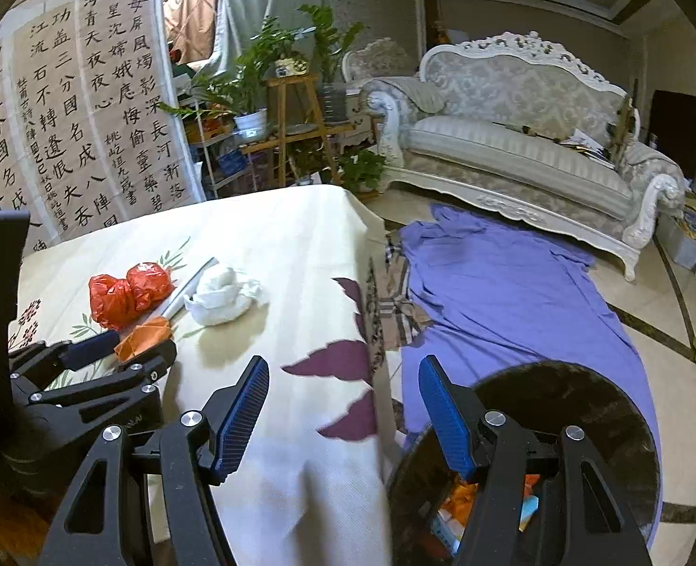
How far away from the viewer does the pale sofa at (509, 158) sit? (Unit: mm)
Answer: 1138 mm.
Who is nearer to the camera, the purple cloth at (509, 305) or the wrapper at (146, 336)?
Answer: The wrapper.
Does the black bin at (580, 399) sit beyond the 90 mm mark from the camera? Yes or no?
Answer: Yes.
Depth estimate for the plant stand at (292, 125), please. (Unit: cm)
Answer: 119.3 cm.
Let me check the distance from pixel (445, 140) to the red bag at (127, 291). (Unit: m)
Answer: 1.477 m.
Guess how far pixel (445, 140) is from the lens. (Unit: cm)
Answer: 128.5 cm.
